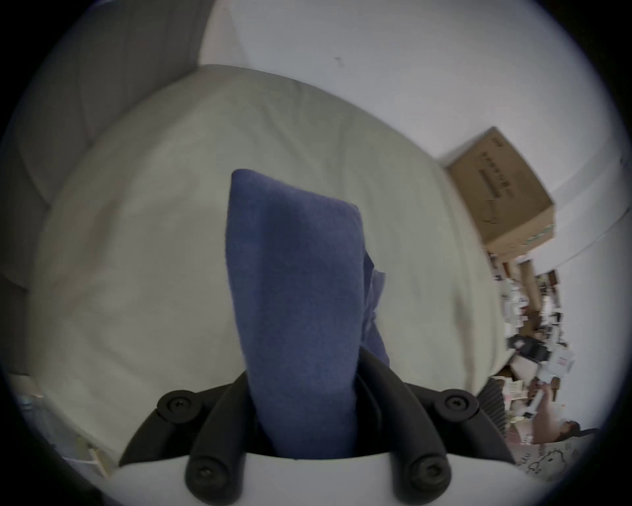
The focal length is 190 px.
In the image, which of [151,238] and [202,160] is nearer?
[151,238]

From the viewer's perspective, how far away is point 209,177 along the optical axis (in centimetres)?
24.1

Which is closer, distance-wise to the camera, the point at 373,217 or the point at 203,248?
the point at 203,248

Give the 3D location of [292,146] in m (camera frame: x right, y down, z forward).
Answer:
(-0.049, -0.221, 0.345)

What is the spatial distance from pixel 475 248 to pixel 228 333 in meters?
0.90

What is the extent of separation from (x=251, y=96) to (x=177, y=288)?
533 mm

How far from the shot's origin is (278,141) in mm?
335

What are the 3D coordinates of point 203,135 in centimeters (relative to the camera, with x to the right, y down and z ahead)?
(-21.3, -22.4, 26.7)

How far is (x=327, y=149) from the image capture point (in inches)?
15.49

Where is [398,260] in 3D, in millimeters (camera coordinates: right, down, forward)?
(156, 12, 334)

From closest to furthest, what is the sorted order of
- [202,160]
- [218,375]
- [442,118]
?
[218,375] < [202,160] < [442,118]

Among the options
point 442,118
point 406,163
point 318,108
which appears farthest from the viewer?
point 442,118

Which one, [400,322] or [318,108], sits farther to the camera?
[318,108]

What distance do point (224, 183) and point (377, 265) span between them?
27.9 cm

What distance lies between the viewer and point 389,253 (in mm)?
330

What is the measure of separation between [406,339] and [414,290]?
0.10 meters

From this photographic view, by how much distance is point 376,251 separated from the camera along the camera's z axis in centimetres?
31.8

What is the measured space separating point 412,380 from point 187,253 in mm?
388

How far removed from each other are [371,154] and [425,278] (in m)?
0.37

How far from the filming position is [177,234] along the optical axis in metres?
0.19

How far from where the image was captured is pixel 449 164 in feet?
3.14

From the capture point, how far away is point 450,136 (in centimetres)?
76.7

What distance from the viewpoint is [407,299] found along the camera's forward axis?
305 millimetres
